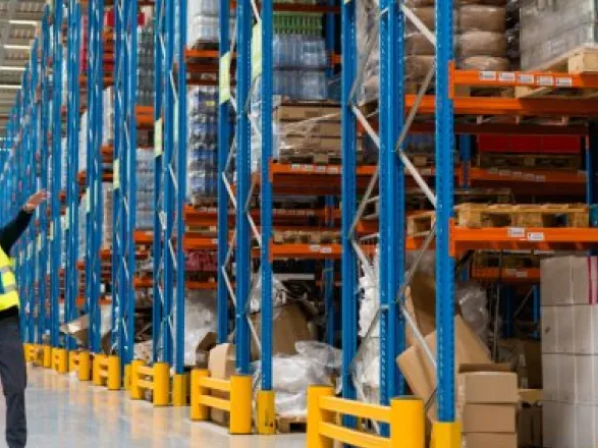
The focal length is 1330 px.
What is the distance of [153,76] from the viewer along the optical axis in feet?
49.4

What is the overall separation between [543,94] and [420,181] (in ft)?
3.01

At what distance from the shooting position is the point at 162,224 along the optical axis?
1321 centimetres

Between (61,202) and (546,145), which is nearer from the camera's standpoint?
(546,145)

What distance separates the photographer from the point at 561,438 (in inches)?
283

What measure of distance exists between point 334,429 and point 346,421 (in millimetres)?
362

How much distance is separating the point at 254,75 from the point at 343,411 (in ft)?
9.82

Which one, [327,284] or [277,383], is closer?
[277,383]

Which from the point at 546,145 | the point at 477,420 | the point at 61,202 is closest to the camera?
the point at 477,420

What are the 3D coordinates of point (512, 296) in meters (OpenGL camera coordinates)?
(1.84, -0.63, -11.56)

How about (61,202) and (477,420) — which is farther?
(61,202)

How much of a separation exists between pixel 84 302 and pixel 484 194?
10934 millimetres

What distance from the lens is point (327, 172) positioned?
9.39 meters

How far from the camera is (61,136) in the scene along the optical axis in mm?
22060

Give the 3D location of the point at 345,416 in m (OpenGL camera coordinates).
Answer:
(0.28, -1.16, -8.01)

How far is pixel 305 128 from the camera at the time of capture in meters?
9.46

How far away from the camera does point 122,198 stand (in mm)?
14568

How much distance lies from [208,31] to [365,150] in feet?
8.63

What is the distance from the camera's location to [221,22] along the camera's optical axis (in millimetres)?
10927

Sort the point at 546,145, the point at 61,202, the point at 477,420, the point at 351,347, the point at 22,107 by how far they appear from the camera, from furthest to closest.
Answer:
the point at 22,107 → the point at 61,202 → the point at 546,145 → the point at 351,347 → the point at 477,420

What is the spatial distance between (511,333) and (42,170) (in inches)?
565

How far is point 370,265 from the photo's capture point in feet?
26.3

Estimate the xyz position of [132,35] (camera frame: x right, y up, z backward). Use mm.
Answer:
(-1723, 1963, -13773)
